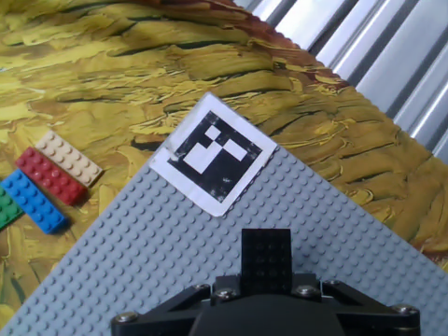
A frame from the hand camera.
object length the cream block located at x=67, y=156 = 4.8 centimetres
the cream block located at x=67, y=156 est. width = 1.7 centimetres
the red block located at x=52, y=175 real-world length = 5.1 centimetres
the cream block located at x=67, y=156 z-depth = 29.8 centimetres
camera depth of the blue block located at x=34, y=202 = 28.5 centimetres
